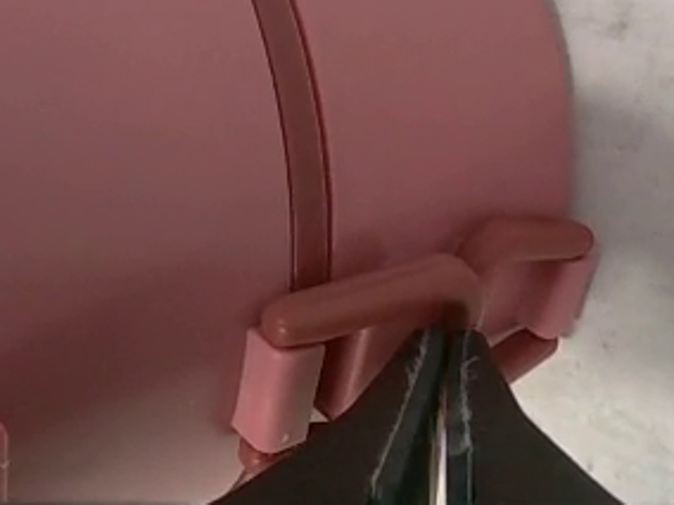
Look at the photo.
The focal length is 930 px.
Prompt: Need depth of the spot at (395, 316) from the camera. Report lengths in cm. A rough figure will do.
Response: 14

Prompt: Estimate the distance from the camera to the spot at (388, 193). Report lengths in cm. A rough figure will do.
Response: 14

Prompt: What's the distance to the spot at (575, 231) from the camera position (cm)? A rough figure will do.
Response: 17

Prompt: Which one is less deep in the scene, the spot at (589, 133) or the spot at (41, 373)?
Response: spot at (41, 373)

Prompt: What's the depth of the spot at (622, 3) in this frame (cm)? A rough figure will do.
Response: 17

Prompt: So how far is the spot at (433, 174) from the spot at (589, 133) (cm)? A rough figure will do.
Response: 4

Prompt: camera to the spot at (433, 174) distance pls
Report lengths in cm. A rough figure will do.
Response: 15

